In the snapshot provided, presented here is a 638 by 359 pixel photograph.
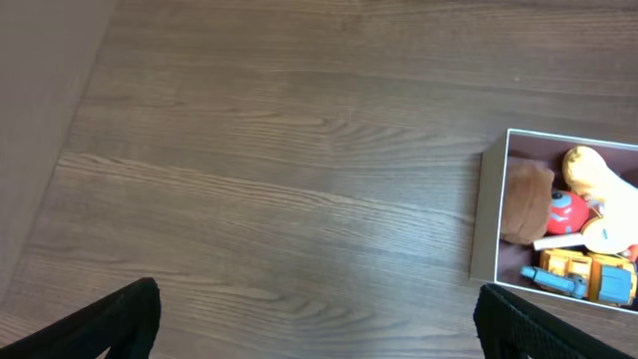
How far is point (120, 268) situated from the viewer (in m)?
0.518

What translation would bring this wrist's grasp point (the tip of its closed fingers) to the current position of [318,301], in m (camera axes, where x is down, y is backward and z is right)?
(0.142, -0.376, -0.003)

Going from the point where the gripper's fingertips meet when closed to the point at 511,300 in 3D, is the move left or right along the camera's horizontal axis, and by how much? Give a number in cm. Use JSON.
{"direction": "right", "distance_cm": 4.8}

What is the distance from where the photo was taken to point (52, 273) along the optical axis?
530 mm

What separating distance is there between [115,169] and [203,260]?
0.778ft

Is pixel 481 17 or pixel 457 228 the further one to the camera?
pixel 481 17

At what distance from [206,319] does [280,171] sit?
0.252 meters

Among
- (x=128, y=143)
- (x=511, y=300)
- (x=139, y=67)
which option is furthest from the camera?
(x=139, y=67)

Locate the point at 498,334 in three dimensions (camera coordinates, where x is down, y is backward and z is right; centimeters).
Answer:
(4.0, -8.3, 4.6)

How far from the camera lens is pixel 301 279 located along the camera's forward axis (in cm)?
48.2

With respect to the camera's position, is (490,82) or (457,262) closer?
(457,262)

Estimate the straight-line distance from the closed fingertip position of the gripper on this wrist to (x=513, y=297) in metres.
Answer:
0.052

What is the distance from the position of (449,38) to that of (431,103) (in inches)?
4.99

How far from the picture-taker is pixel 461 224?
0.475 metres

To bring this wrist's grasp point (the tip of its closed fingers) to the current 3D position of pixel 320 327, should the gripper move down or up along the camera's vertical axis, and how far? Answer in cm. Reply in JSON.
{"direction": "down", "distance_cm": 17.6}

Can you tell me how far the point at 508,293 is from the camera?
8.4 cm

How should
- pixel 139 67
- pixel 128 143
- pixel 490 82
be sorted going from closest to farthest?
pixel 490 82
pixel 128 143
pixel 139 67

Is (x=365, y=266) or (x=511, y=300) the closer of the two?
(x=511, y=300)

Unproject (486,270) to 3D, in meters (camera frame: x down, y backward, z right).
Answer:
(0.111, -0.397, 0.204)

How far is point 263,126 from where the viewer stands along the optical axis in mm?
550

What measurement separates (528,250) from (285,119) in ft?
1.374

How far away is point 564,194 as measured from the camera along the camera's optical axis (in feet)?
1.350

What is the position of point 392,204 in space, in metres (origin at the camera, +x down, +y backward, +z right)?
(0.037, -0.493, 0.108)

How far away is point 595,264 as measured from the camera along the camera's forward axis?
14.93 inches

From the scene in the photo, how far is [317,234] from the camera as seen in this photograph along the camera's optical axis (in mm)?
495

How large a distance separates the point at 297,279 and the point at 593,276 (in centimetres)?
37.2

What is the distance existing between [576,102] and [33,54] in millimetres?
878
